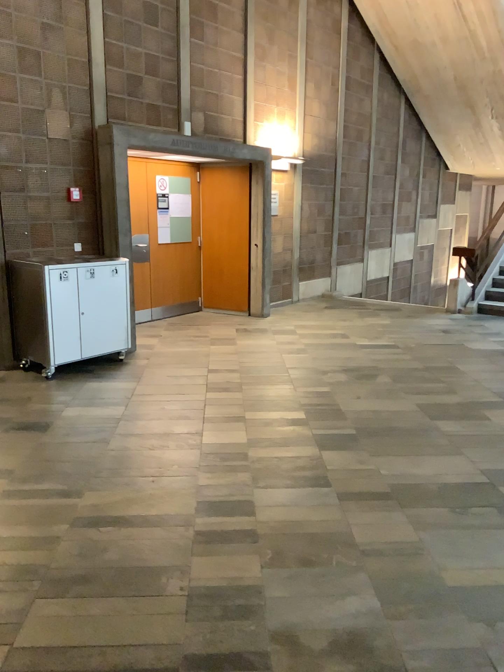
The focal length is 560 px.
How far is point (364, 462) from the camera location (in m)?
3.39

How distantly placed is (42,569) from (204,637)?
0.81 meters

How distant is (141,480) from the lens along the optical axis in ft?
10.3

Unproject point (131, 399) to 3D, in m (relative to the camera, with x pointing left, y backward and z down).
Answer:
(0.96, -4.42, 0.51)

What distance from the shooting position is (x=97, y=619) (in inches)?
82.6

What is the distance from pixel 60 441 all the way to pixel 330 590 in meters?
2.14

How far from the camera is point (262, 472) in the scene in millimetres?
3248

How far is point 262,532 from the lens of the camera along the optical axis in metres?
2.64

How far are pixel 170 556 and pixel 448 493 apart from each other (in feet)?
5.03

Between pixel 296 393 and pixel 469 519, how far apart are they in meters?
1.99

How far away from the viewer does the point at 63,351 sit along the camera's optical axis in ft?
16.1

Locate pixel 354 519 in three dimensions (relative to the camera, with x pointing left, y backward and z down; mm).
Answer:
(-502, -2766, 920)

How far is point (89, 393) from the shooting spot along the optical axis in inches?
179

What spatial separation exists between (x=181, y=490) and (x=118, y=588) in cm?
80

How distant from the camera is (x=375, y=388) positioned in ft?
15.5

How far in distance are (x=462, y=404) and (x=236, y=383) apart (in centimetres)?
184

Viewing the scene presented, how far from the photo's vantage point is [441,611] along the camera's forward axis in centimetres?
214

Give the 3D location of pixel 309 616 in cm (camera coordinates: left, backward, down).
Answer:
(-21, -211, 107)
